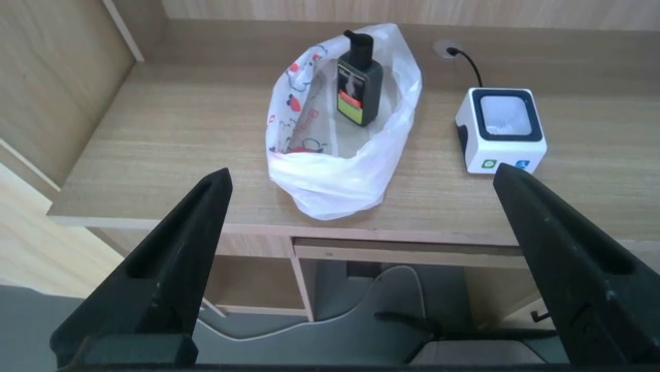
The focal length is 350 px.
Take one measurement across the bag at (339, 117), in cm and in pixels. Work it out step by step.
Real size ~ 19.2 cm
Edges: (271, 100), (407, 134)
Size in pixels = sqrt((407 - 271)**2 + (134 - 100)**2) = 140 px
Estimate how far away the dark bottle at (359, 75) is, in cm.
51.3
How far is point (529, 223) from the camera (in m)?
0.11
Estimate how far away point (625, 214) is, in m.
0.46
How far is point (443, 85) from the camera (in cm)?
60.1
